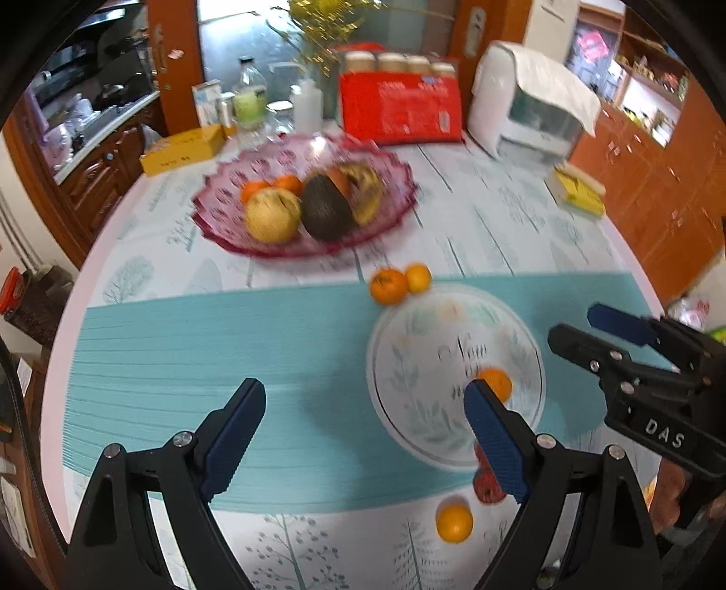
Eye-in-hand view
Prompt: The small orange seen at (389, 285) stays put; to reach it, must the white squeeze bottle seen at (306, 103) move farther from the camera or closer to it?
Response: closer

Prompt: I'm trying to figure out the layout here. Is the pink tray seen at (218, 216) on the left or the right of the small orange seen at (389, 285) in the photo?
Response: left

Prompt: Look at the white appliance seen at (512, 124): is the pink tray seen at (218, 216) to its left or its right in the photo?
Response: left

